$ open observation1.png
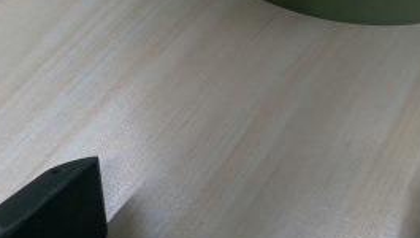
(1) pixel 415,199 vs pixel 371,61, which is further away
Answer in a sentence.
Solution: I'd go with pixel 371,61.
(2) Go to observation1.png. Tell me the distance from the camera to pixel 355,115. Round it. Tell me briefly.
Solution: Roughly 11 cm.
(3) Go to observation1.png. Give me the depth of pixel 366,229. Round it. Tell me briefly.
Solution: Around 9 cm.
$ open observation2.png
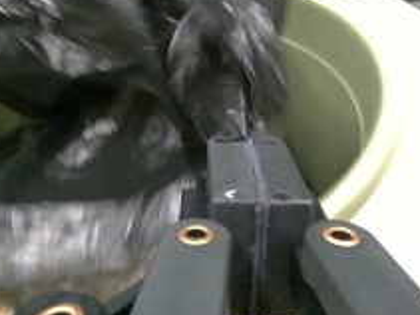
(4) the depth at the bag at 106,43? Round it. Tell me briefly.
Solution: Looks like 14 cm.
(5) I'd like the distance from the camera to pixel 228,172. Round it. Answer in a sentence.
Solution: It's 9 cm away.
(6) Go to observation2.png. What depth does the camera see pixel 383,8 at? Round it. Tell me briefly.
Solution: Depth: 61 cm.
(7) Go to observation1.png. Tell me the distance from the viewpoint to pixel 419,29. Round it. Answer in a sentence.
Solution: Pixel 419,29 sits about 13 cm away.
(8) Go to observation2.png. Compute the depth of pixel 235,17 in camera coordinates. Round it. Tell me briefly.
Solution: About 13 cm.
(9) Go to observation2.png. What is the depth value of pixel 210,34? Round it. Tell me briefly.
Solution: 12 cm or so.
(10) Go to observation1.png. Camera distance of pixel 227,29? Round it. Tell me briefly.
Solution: About 13 cm from the camera.
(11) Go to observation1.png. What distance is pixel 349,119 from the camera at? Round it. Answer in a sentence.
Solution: It's 11 cm away.
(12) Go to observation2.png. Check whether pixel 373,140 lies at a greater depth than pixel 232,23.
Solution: Yes.
